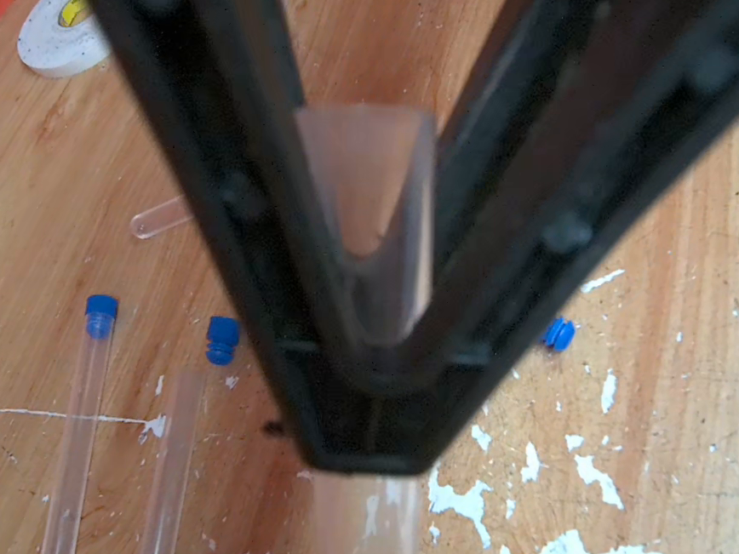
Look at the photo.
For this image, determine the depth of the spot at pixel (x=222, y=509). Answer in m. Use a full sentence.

In camera coordinates, the spot at pixel (x=222, y=509) has a depth of 0.252 metres.

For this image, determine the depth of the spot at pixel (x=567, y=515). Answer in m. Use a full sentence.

In camera coordinates, the spot at pixel (x=567, y=515) has a depth of 0.205 metres.

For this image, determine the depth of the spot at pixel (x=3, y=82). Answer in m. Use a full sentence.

In camera coordinates, the spot at pixel (x=3, y=82) has a depth of 0.501 metres.

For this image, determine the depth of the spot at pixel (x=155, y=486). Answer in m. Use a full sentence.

In camera coordinates, the spot at pixel (x=155, y=486) has a depth of 0.268 metres.

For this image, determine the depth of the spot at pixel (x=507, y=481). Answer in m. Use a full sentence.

In camera coordinates, the spot at pixel (x=507, y=481) has a depth of 0.218 metres.

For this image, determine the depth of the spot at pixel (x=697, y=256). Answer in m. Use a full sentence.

In camera coordinates, the spot at pixel (x=697, y=256) has a depth of 0.236 metres.

